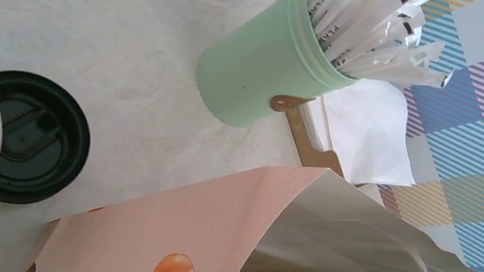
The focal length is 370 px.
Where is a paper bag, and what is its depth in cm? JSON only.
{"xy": [117, 266], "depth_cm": 15.7}
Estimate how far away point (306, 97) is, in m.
0.37
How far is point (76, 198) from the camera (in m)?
0.32
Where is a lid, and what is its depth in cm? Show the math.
Pixel: (44, 148)
Opposite edges: (33, 201), (39, 76)
Size in pixels = √((39 − 33)² + (201 − 76)²) = 125 px
True size ≈ 9.0 cm
Distance = focal length × true size ÷ size in pixels = 370 × 9.0 ÷ 125 = 26.6 cm
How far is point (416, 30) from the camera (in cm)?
29.5
